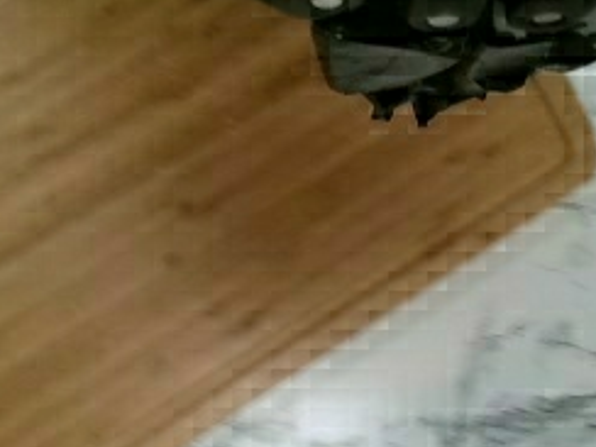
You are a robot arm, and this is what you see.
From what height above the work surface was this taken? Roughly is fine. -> 16 inches
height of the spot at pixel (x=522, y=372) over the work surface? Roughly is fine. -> 0 inches
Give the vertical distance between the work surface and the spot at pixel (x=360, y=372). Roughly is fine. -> 0 inches
